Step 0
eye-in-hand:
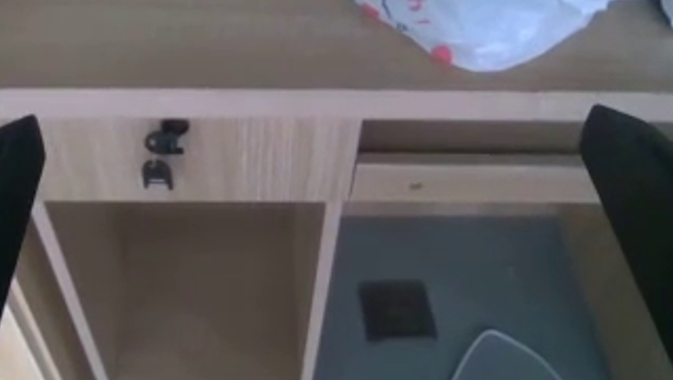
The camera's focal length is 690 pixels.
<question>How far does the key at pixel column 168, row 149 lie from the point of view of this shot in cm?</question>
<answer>Its depth is about 48 cm.</answer>
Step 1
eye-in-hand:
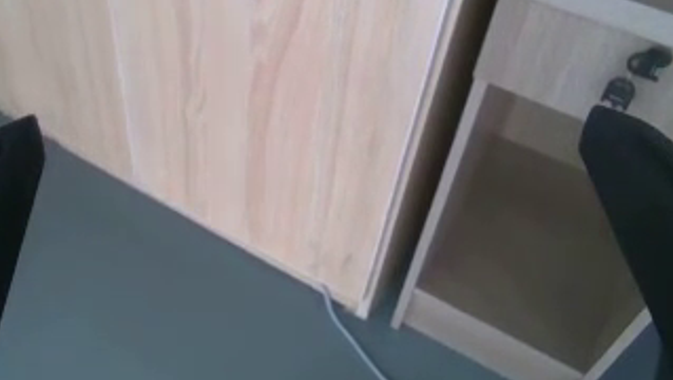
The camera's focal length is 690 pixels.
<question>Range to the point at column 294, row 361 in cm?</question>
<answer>Approximately 100 cm.</answer>
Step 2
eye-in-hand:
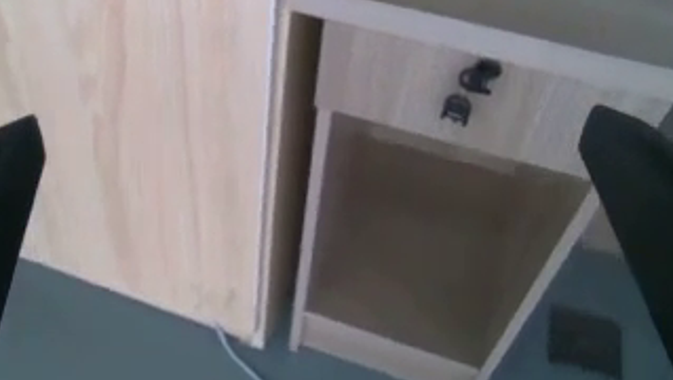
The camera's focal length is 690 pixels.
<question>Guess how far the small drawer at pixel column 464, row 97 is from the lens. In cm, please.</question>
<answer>About 57 cm from the camera.</answer>
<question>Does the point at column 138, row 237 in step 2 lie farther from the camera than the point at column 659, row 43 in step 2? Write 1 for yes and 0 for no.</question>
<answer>1</answer>
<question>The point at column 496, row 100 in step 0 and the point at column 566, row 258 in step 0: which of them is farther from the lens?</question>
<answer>I think the point at column 566, row 258 in step 0.</answer>
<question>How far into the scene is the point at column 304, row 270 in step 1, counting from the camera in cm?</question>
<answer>About 101 cm.</answer>
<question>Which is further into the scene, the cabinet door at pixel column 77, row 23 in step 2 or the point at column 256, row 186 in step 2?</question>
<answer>The point at column 256, row 186 in step 2 is deeper.</answer>
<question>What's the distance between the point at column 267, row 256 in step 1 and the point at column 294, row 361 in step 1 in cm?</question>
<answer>Roughly 16 cm in a straight line.</answer>
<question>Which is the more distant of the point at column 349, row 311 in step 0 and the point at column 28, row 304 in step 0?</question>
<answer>The point at column 349, row 311 in step 0.</answer>
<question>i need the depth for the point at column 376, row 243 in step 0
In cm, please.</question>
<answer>Looks like 113 cm.</answer>
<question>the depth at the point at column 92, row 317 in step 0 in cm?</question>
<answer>That's 73 cm.</answer>
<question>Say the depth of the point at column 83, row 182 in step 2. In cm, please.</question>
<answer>Estimated at 78 cm.</answer>
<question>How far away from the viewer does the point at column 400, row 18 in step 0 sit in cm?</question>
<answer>45 cm.</answer>
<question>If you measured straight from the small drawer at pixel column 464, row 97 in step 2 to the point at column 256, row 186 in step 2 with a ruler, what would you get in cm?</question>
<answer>About 25 cm.</answer>
